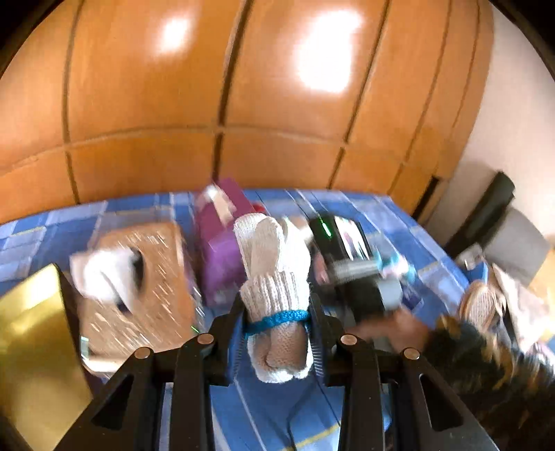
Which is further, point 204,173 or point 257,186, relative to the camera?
point 257,186

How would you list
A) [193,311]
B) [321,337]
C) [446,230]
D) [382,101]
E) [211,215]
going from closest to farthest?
[321,337] < [193,311] < [211,215] < [382,101] < [446,230]

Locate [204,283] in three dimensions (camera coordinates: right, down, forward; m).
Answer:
(-0.088, 0.051, 0.248)

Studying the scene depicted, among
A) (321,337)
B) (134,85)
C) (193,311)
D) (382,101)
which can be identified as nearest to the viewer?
(321,337)

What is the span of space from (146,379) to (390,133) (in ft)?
2.818

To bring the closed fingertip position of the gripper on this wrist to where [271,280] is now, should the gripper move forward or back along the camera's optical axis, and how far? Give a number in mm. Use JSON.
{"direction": "back", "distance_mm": 31}

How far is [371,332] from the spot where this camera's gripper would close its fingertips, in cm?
10.3

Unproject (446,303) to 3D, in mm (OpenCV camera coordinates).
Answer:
(422, 150, 385)

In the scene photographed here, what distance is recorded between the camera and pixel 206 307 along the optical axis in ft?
0.883

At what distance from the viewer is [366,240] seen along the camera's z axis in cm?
23.3

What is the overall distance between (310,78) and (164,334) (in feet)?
1.885

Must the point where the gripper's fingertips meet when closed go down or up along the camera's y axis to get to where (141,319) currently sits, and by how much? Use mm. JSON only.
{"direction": "down", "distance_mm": 28}

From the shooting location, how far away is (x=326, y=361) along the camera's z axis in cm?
6.6

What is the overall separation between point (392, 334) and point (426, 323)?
0.273 metres

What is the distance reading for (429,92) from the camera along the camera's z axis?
53.2 centimetres

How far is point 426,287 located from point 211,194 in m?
0.502

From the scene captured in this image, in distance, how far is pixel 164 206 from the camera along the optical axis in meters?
0.414

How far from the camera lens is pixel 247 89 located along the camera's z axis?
1.255 feet

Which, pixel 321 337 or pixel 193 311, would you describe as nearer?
pixel 321 337

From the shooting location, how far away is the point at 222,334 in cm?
7.9

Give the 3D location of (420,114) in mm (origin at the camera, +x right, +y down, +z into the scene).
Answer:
(591, -523, 602)

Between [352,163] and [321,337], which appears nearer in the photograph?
[321,337]

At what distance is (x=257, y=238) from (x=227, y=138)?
0.425m

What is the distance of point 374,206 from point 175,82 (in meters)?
0.693

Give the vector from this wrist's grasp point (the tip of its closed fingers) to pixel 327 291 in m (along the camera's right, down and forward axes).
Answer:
(0.049, 0.012, 0.064)

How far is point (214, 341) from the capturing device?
2.87 inches

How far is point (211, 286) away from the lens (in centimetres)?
24.7
